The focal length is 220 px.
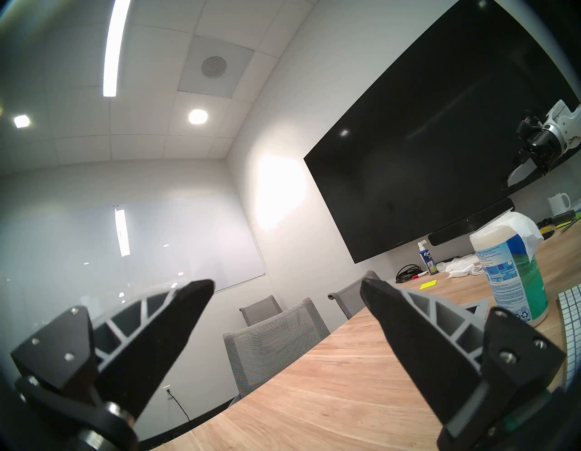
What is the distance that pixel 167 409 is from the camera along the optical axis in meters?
1.68

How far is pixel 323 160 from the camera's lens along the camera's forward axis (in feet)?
5.49

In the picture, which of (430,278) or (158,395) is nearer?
(430,278)

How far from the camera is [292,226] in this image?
2.28 metres

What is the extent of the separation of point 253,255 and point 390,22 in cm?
265.6

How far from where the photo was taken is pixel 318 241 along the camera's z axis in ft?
6.69

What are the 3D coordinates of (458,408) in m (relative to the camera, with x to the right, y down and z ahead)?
(0.049, 0.053, 0.047)

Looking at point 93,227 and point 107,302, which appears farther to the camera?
point 93,227

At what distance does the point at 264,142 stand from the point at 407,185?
5.525 ft

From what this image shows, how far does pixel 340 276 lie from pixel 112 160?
2.89m

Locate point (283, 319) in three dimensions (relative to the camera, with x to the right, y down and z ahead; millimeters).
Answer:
(-23, 446, 1016)

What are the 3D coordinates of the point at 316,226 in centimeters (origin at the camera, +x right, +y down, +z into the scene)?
(25.8, 2.1, 201.4)

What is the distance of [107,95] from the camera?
155.3 centimetres

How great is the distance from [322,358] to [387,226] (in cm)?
94.3

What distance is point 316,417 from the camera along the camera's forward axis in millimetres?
400

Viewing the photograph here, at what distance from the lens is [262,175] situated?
256.2cm

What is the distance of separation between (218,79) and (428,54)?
1862 millimetres

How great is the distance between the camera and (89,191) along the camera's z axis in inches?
82.79

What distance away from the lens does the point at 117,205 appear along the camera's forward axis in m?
2.22

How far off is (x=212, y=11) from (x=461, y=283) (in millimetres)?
2345

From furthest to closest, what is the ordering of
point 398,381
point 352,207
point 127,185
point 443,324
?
point 127,185 → point 352,207 → point 398,381 → point 443,324

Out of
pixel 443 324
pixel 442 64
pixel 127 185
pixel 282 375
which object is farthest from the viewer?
pixel 127 185

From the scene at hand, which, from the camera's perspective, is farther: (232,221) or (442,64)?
(232,221)
